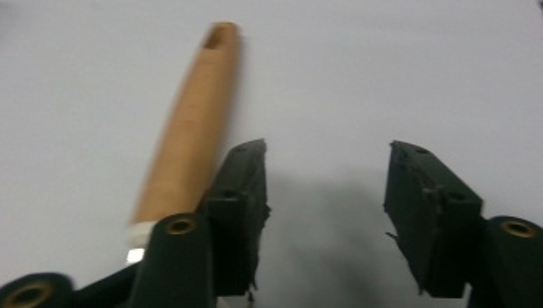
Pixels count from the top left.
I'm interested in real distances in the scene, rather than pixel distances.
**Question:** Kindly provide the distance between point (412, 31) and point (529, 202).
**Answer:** 110 millimetres

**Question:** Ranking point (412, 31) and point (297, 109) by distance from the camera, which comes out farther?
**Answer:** Point (412, 31)

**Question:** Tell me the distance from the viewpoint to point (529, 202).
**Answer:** 127 millimetres

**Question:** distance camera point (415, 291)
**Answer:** 113 millimetres

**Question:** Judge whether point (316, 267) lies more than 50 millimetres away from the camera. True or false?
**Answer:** True

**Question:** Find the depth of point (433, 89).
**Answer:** 164 millimetres

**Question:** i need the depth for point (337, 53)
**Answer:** 183 millimetres

